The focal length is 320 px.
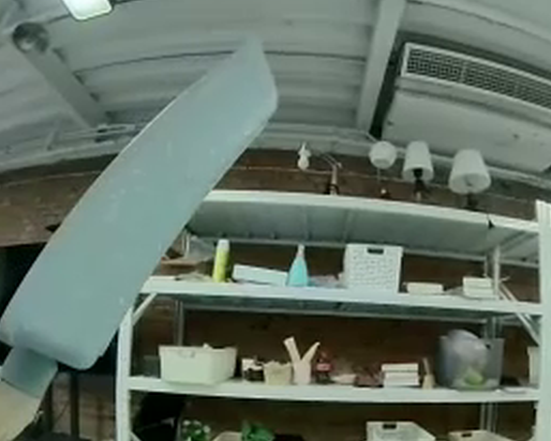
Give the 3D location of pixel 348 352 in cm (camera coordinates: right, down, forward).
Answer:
(43.3, 79.5, 183.6)

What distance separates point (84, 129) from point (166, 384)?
2.26m

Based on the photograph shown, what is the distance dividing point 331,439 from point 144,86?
2.77 m

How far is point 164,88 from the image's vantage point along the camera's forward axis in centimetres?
251.2

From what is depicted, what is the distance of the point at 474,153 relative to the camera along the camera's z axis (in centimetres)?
155.5

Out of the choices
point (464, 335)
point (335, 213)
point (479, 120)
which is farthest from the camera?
point (479, 120)

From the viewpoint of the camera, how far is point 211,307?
6.604 feet

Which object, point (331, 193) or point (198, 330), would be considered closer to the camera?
point (331, 193)

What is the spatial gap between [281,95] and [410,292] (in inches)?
69.12

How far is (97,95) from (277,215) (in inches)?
75.85

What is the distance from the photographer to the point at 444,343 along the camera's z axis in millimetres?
1270

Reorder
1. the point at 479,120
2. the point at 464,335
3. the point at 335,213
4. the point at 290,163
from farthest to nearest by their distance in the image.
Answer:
the point at 290,163 > the point at 479,120 > the point at 335,213 > the point at 464,335

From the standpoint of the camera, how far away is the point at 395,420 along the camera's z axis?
1593 millimetres

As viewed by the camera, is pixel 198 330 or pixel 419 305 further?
pixel 198 330

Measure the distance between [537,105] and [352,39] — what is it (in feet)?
3.69

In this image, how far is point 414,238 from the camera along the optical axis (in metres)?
1.80

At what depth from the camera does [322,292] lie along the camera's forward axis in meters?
1.35

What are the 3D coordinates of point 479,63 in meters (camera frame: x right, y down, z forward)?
(1.005, -0.919, 1.551)

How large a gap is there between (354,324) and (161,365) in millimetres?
1165

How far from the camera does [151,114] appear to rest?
110.17 inches

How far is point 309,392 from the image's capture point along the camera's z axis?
47.58 inches

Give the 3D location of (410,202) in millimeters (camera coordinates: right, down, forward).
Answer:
(909, -161, 2158)

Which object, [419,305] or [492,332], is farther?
[492,332]
